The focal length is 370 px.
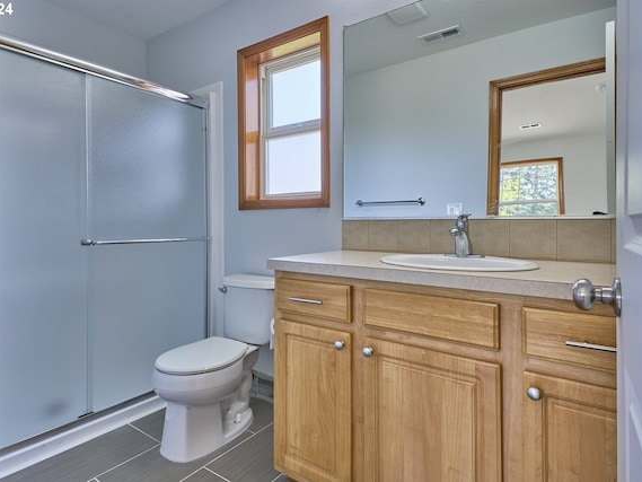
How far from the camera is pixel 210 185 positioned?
8.24 ft

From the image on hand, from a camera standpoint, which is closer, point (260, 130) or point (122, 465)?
point (122, 465)

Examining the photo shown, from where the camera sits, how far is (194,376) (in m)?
1.62

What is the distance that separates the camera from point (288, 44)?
214 centimetres

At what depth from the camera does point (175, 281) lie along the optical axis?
237 centimetres

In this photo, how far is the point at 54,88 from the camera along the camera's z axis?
1814 millimetres

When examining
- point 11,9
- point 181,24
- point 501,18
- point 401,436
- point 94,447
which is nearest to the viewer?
point 401,436

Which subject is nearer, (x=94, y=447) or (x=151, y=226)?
(x=94, y=447)

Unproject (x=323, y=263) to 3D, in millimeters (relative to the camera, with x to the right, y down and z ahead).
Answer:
(9, 81, 1340)

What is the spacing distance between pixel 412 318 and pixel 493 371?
260 millimetres

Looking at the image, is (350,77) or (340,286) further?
(350,77)

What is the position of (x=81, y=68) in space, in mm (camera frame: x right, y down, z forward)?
(-1216, -878, 1899)

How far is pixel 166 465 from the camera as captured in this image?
1.64m

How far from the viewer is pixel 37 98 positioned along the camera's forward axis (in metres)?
1.76

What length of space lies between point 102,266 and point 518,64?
2.21 meters

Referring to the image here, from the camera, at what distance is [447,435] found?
109cm

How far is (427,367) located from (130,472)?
137cm

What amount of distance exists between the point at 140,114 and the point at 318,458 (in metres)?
2.03

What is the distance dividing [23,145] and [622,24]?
214cm

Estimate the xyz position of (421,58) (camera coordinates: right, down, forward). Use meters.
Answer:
(0.47, -0.85, 1.73)

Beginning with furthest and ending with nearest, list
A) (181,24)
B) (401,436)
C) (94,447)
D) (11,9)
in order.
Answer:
(181,24), (11,9), (94,447), (401,436)

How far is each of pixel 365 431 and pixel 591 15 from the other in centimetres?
168

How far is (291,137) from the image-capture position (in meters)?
2.25
